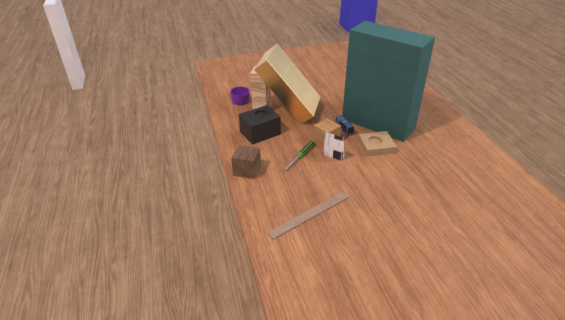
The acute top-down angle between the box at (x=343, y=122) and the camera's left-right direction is 65 deg.
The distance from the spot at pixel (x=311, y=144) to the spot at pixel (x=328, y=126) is 5.5cm.
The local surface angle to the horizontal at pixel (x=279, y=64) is 50 deg.
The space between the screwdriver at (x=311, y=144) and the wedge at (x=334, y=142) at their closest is 3.0cm.
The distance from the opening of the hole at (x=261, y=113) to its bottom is 0.4cm.
